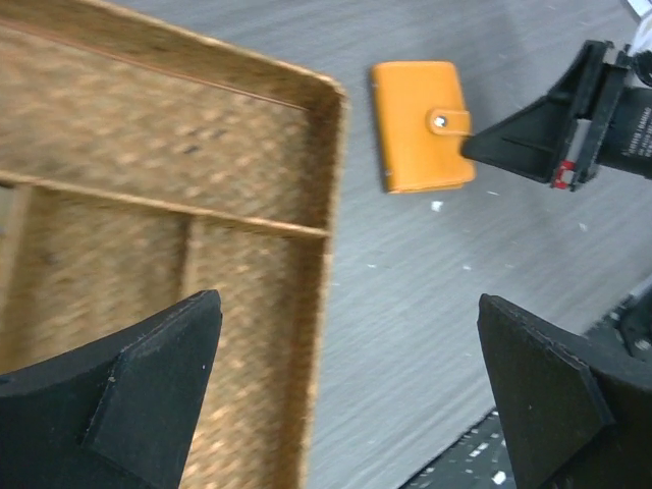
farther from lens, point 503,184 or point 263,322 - point 503,184
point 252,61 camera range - 28.1 cm
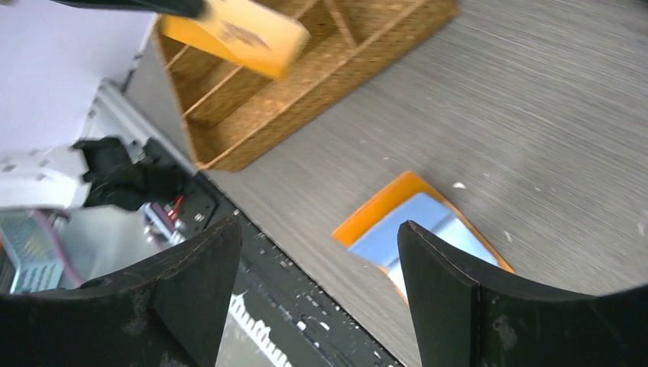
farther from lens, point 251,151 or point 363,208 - point 251,151
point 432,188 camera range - 31.4 cm
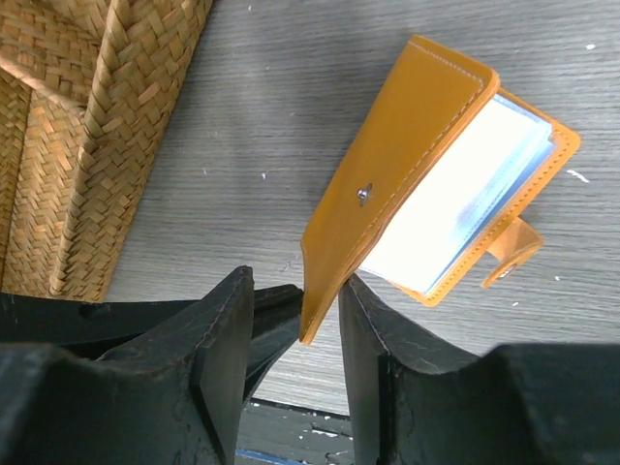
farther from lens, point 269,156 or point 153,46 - point 269,156
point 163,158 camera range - 23.4 cm
